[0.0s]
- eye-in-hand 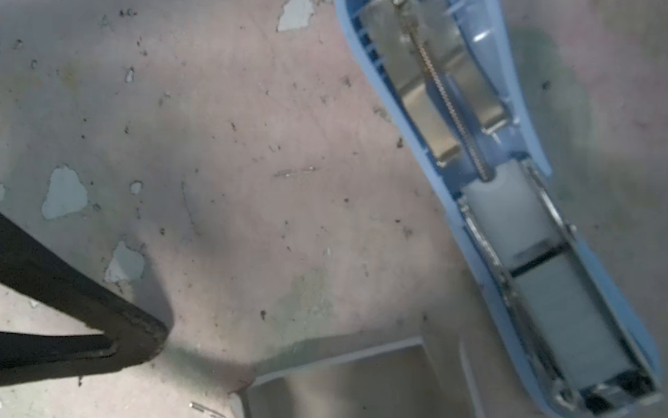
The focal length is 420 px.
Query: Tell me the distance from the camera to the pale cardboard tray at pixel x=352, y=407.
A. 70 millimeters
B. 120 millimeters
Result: B
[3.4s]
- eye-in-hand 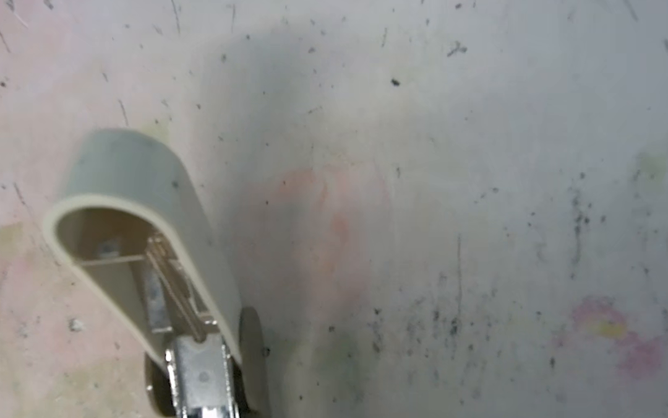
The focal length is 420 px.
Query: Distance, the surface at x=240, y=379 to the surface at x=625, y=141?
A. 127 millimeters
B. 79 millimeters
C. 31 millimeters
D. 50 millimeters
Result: A
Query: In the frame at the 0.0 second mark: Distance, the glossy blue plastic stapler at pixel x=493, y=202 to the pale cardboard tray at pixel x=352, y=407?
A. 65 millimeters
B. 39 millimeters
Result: A
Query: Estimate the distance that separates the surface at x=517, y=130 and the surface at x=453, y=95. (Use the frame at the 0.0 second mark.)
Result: 16 millimeters.
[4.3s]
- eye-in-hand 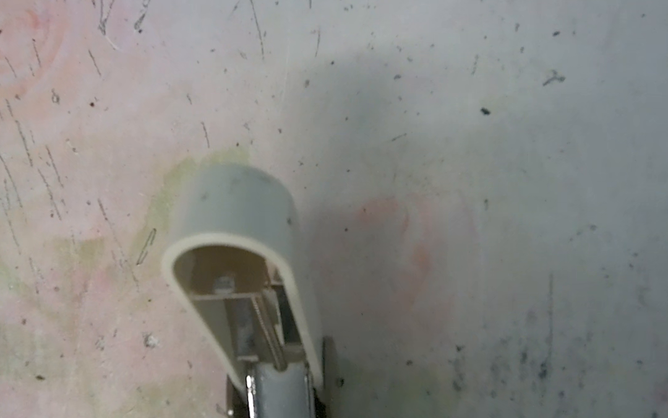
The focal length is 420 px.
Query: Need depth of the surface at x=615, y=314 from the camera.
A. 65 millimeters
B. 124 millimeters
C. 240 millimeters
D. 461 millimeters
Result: B
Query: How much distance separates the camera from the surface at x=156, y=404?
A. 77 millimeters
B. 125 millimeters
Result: B
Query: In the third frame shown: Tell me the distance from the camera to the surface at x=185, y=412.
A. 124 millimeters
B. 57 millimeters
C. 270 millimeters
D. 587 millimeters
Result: A
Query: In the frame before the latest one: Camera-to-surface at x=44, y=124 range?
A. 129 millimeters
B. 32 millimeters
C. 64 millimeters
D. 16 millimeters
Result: A
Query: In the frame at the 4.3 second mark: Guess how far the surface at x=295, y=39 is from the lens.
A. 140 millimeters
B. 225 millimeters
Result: A
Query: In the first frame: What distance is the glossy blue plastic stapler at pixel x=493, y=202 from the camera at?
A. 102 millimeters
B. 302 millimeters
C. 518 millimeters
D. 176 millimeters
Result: A
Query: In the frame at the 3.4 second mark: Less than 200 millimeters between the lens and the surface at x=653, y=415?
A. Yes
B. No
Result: A
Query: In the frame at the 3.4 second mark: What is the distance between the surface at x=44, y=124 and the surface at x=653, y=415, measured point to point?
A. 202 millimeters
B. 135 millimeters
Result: A
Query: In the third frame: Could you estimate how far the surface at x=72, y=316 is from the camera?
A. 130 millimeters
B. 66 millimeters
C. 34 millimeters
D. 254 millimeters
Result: A
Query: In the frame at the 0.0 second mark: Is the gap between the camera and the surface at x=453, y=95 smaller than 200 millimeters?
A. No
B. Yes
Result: B
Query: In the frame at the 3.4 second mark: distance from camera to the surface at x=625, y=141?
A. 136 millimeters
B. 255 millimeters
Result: A
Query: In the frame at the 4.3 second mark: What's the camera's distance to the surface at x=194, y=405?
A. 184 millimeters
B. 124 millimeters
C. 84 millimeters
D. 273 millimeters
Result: B
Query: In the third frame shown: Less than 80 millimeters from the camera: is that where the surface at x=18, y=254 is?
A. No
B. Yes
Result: A
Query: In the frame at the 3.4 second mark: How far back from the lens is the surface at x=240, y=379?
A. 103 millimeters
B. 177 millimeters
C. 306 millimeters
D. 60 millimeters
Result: A
